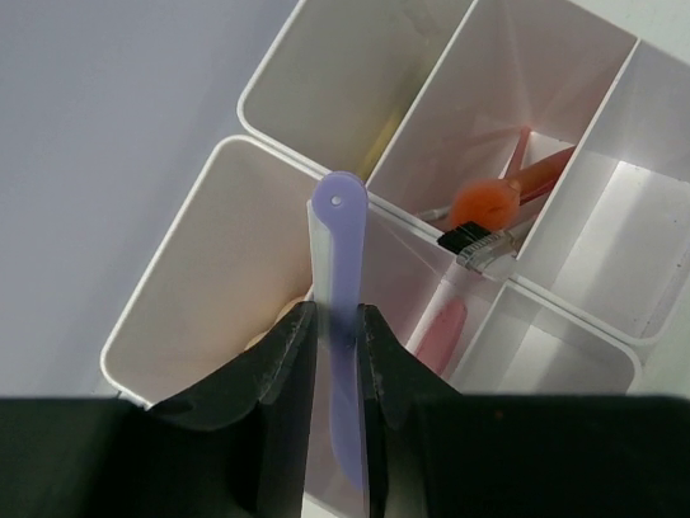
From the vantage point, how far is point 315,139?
0.668ft

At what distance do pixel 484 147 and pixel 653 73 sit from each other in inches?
3.33

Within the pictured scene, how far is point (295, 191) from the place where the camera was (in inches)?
7.76

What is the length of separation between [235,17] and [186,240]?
0.736 feet

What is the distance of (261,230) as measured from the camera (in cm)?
20.1

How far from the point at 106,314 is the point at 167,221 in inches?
3.11

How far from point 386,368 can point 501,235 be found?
8.7cm

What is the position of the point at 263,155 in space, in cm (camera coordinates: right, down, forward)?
(-2.8, -3.6, 17.2)

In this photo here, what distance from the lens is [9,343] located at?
308mm

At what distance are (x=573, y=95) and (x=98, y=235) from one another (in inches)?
11.33

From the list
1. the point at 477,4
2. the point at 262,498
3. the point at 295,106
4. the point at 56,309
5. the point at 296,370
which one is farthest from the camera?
the point at 56,309

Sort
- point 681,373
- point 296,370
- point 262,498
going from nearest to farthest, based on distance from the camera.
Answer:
1. point 262,498
2. point 296,370
3. point 681,373

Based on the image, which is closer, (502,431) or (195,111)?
(502,431)

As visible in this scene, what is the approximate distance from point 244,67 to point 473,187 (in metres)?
0.248

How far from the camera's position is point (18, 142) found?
262mm

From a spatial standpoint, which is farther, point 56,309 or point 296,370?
point 56,309

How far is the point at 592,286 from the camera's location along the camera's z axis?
229mm

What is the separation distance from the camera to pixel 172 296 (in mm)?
181

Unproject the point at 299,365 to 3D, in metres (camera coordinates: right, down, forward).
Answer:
(-0.010, 0.022, 0.105)

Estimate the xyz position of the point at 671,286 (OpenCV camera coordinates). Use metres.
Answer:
(0.145, 0.012, 0.215)

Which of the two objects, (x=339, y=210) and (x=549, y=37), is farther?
(x=549, y=37)

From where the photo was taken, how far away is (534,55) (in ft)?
0.657

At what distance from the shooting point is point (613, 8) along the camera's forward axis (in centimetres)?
26.2
